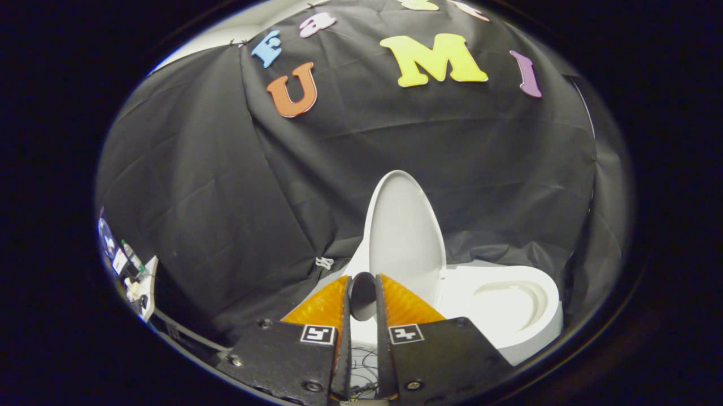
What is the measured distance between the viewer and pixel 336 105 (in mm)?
760

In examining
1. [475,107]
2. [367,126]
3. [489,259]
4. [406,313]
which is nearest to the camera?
[406,313]

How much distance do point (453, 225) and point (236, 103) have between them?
1575 millimetres

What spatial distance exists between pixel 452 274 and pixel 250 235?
3.726 ft

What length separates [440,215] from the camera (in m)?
1.00

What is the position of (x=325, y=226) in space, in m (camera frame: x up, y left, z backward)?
(-0.178, 0.311, -1.334)

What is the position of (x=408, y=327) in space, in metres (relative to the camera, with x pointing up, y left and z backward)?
(-0.068, -0.020, -0.067)

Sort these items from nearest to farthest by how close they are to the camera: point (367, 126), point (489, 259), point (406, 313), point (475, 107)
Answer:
point (406, 313) < point (475, 107) < point (367, 126) < point (489, 259)

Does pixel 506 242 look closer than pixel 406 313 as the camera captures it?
No

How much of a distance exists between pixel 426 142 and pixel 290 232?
1083mm

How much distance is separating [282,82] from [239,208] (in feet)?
2.92

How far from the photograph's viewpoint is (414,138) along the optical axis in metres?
0.77

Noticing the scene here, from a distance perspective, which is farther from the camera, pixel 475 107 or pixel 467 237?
pixel 467 237

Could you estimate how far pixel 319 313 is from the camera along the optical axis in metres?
0.09

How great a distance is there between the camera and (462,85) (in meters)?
0.52

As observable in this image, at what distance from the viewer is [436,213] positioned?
1.00 m

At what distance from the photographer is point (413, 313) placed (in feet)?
0.28

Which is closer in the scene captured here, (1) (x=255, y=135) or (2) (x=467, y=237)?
(1) (x=255, y=135)

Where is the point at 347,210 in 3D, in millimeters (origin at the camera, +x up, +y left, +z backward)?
(-33, 125, -1197)

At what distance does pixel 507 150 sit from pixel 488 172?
0.570 ft

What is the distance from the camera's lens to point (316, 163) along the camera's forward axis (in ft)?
3.29

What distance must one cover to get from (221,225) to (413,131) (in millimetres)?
1201

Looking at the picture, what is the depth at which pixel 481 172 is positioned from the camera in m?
0.76
